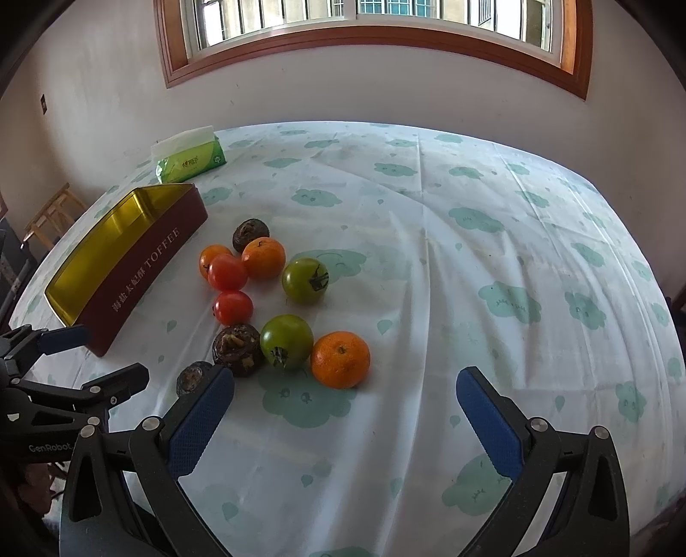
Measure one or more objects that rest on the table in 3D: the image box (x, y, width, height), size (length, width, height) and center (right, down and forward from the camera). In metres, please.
- green tomato: [260, 314, 54, 56], [0.032, 0.029, 0.033], [-0.036, 0.047, 0.170] m
- red tomato: [213, 291, 41, 35], [0.027, 0.026, 0.027], [-0.085, 0.027, 0.195] m
- red tomato: [208, 254, 40, 37], [0.027, 0.026, 0.041], [-0.093, 0.003, 0.208] m
- green tomato: [282, 258, 47, 46], [0.033, 0.028, 0.032], [-0.029, 0.006, 0.206] m

